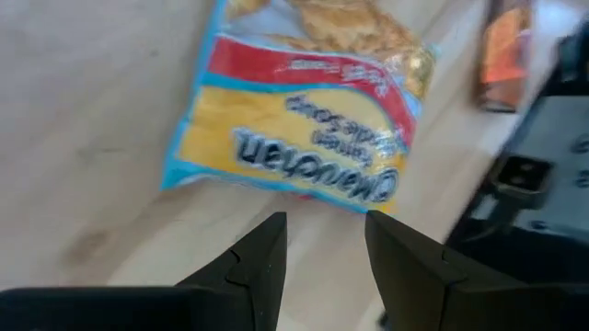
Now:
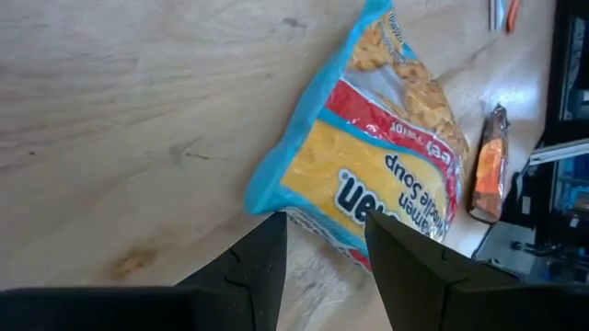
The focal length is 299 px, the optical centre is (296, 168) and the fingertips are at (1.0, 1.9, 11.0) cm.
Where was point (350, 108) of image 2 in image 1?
[235, 62]
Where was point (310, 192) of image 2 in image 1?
[208, 158]
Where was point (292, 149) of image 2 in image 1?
[183, 123]
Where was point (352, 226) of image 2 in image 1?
[266, 176]
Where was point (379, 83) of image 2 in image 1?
[270, 20]
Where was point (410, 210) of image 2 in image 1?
[331, 144]
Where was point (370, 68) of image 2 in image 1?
[254, 8]
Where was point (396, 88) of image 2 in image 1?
[292, 19]
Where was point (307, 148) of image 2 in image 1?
[198, 117]
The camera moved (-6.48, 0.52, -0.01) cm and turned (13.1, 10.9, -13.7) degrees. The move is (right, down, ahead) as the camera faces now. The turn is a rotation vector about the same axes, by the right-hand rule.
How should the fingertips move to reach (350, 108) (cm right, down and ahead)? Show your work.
Same point in image 1: (235, 62)
Lens distortion: small
Corrected for the turn = (235, 62) rotated by (-13.1, -10.9, 13.7) degrees = (198, 113)
Shift in x = 198 - 350 = -152 px
Pixels from centre = 198 - 296 = -98 px
Depth = (focal length * move right - pixels from centre * move ahead) / shift = (299 * (-6.48) - (-98) * (-0.01)) / (-152) = (-1937.52 - 0.98) / (-152) = -1938.5 / (-152) = 12.8 cm
Right of the camera = (x - centre x) * depth / focal length = (350 - 296) * 12.8 / 299 = 2.3 cm
Down from the camera = (y - centre y) * depth / focal length = (108 - 168) * 12.8 / 299 = -2.6 cm
Offset = (right, down, depth) - fingertips = (2.3, -2.6, 12.8) - (1.0, 1.9, 11.0) = (1.3, -4.5, 1.8) cm
Between the fingers? no
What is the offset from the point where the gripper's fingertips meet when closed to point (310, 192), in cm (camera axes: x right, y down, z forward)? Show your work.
Same point in image 1: (208, 158)
Lens distortion: small
Corrected for the turn = (208, 158) rotated by (-13.1, -10.9, 13.7) degrees = (138, 199)
Shift in x = 138 - 310 = -172 px
Pixels from centre = 138 - 296 = -158 px
Depth = (focal length * move right - pixels from centre * move ahead) / shift = (299 * (-6.48) - (-158) * (-0.01)) / (-172) = (-1937.52 - 1.58) / (-172) = -1939.1 / (-172) = 11.3 cm
Right of the camera = (x - centre x) * depth / focal length = (310 - 296) * 11.3 / 299 = 0.5 cm
Down from the camera = (y - centre y) * depth / focal length = (192 - 168) * 11.3 / 299 = 0.9 cm
Offset = (right, down, depth) - fingertips = (0.5, 0.9, 11.3) - (1.0, 1.9, 11.0) = (-0.5, -1.0, 0.3) cm
Between the fingers? maybe
